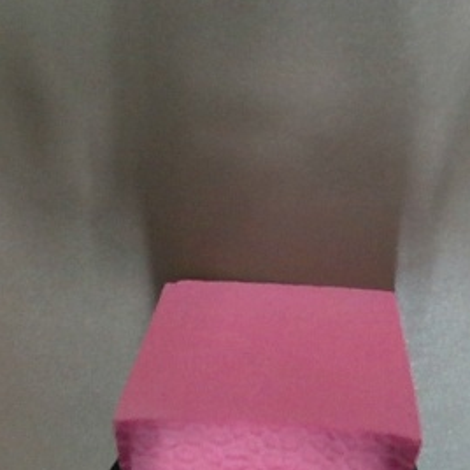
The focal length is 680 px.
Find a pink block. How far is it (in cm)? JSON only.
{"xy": [269, 425], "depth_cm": 12.3}
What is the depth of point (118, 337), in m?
0.19
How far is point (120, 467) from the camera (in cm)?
12.8
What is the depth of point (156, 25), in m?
0.15
